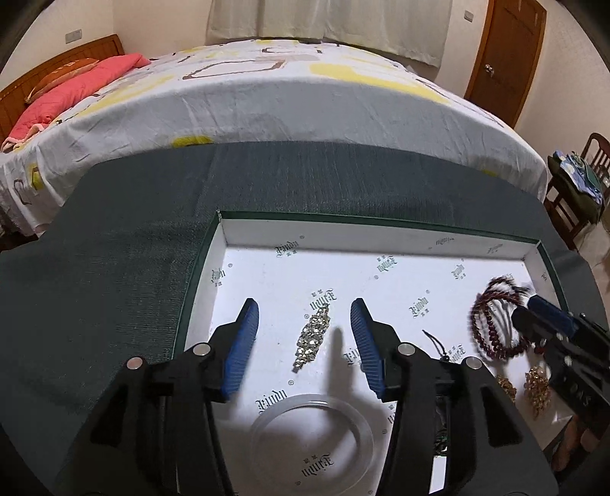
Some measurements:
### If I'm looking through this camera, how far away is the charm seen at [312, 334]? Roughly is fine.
0.14 metres

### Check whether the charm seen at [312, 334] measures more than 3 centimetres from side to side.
no

